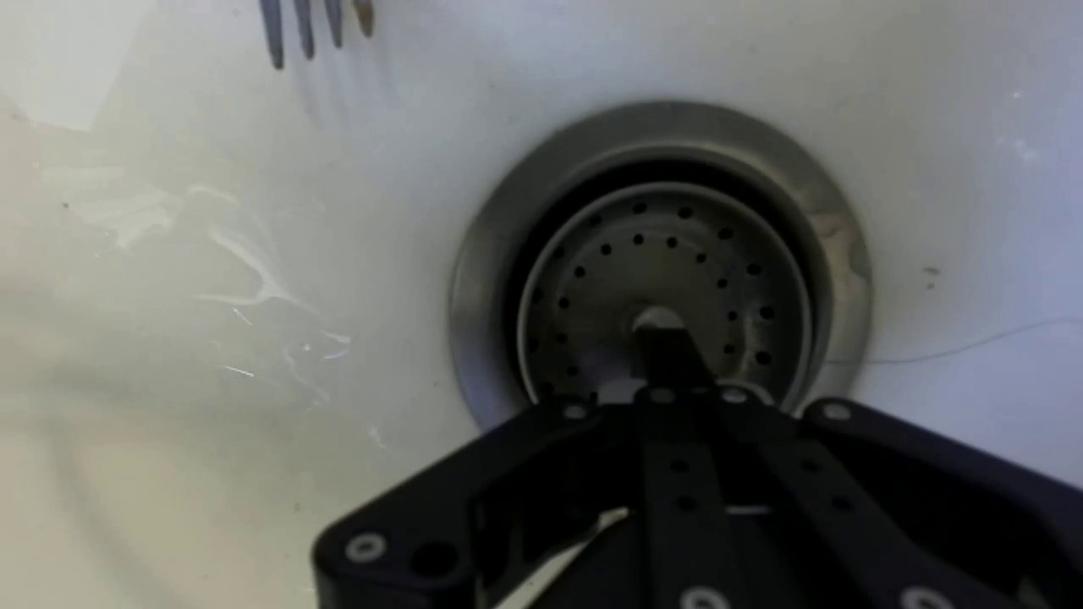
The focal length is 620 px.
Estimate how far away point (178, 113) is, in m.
0.147
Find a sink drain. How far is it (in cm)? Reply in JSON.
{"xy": [667, 212], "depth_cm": 16.0}
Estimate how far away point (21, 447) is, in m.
0.164
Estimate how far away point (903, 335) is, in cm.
16.5
